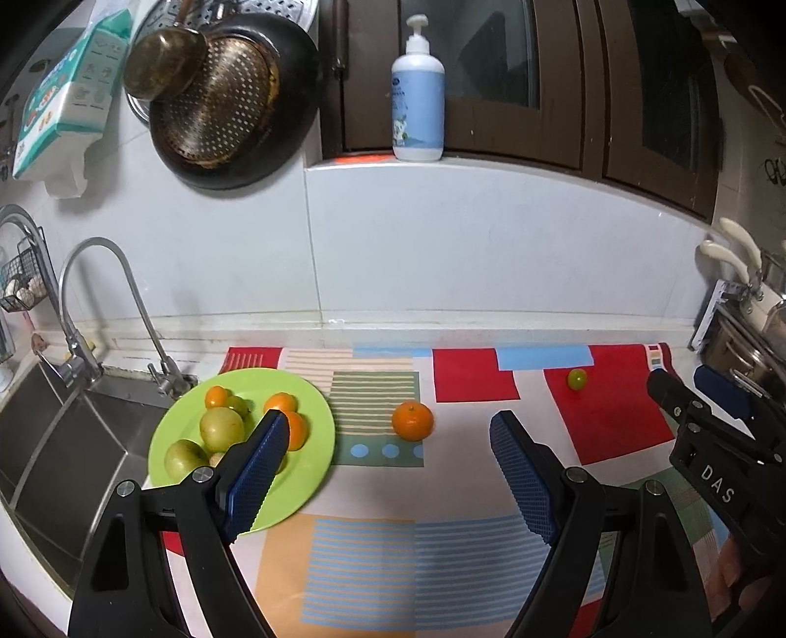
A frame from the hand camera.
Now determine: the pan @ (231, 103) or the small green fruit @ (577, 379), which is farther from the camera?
the small green fruit
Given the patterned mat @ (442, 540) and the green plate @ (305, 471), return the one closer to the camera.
the patterned mat
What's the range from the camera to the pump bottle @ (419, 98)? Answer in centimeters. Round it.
about 25 centimeters
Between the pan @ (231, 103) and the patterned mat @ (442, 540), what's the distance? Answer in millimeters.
about 448 millimeters
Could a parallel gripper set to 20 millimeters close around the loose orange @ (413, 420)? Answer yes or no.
no
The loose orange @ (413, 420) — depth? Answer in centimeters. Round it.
about 28 centimeters
